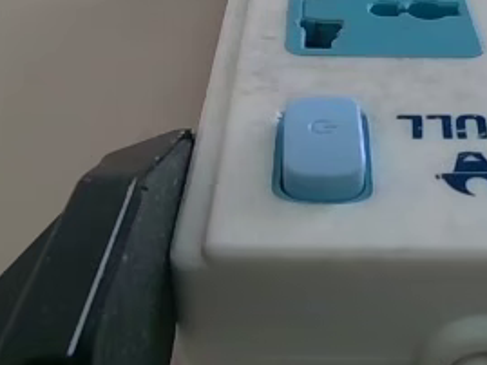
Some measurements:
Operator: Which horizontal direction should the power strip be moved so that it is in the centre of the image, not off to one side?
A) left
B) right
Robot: A
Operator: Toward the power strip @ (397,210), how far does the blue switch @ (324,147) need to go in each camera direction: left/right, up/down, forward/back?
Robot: 0.9 centimeters right; 0.7 centimeters down; 0.5 centimeters back
